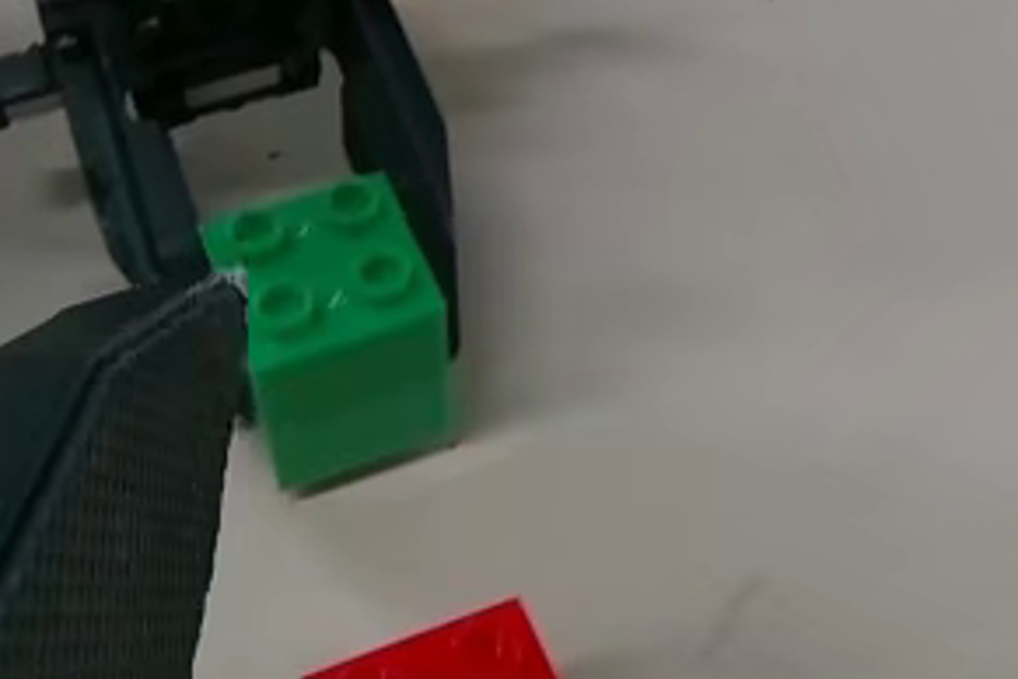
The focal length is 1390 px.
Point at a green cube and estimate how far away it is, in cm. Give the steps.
Location: (348, 302)
Opposite edges: (301, 192), (381, 464)
Size in pixels = sqrt((381 - 301)**2 + (464 - 192)**2) = 284 px
Real size ~ 4.6 cm
Distance = focal length * real size / size in pixels = 1390 * 4.6 / 284 = 22.5 cm
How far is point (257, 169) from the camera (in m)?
0.29
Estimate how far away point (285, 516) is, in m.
0.23
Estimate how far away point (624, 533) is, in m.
0.22
